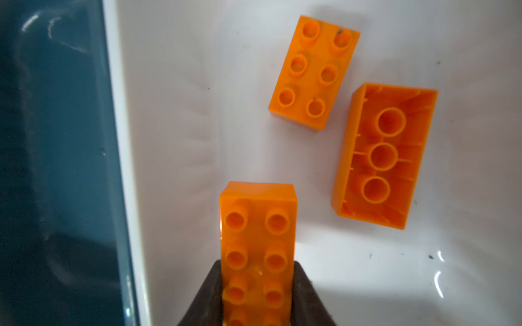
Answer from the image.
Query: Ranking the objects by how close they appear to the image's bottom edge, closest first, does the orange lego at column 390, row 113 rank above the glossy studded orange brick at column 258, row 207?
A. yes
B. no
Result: B.
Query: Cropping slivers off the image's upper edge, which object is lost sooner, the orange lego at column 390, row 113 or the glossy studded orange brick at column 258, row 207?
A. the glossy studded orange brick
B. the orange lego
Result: B.
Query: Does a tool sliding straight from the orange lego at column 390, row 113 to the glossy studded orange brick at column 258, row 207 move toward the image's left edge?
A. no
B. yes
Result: B.
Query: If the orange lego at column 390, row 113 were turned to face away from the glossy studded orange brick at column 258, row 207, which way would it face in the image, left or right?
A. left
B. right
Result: B.
